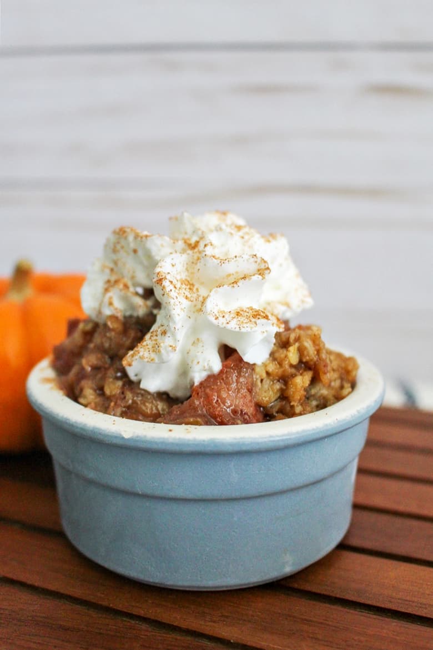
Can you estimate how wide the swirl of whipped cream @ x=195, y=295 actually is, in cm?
Approximately 6 centimeters.
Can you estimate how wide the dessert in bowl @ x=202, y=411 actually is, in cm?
Approximately 9 centimeters.
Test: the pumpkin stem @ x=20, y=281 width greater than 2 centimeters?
No.
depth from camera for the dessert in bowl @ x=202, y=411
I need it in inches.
Approximately 9 inches.
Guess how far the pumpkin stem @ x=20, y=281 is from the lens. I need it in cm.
Approximately 35 centimeters.
